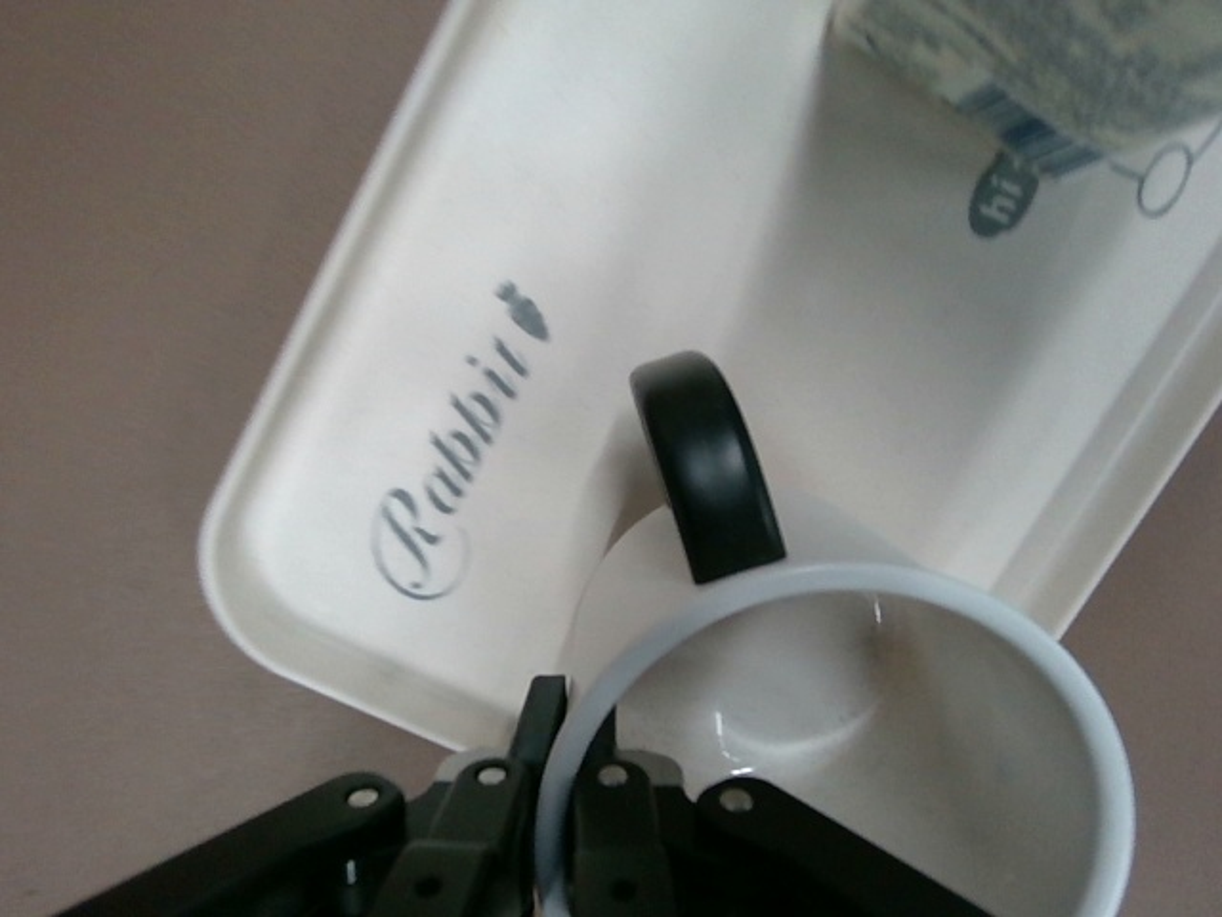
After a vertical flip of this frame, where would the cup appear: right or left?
Right
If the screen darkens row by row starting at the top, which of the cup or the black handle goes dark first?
The black handle
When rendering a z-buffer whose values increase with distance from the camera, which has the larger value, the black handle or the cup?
The cup
